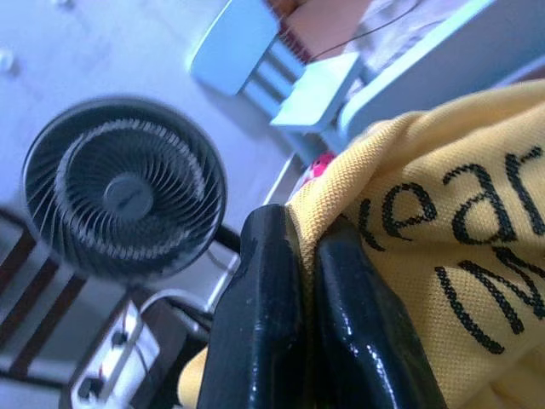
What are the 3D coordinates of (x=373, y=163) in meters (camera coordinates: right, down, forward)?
(0.025, -0.010, 0.087)

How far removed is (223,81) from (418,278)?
1.23 metres

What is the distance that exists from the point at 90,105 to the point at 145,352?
57.8 cm

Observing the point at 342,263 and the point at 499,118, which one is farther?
the point at 499,118

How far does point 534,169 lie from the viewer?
85 mm

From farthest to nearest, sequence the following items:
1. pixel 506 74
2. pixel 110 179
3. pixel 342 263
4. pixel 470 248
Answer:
pixel 110 179
pixel 506 74
pixel 470 248
pixel 342 263

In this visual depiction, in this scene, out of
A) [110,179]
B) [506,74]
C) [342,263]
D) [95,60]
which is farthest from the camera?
[95,60]

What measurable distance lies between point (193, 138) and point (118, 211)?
14.9cm

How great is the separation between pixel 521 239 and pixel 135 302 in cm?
99.6

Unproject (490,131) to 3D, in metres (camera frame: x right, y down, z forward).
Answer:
(0.057, -0.019, 0.090)

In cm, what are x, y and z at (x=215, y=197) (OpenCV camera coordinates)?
(-8.8, -1.1, 52.8)

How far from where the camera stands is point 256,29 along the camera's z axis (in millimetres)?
1237

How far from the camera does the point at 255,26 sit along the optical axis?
123.5 cm

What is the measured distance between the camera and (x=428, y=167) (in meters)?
0.09

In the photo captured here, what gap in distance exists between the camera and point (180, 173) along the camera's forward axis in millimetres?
522

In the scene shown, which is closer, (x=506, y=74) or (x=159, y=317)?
(x=506, y=74)

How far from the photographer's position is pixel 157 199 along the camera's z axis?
514 millimetres

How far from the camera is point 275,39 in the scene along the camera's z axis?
50.49 inches

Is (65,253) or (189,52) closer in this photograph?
(65,253)

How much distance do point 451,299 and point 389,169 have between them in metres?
0.04

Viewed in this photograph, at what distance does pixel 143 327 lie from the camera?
851 millimetres

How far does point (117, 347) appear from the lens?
0.85 metres

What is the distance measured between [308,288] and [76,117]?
49.6cm
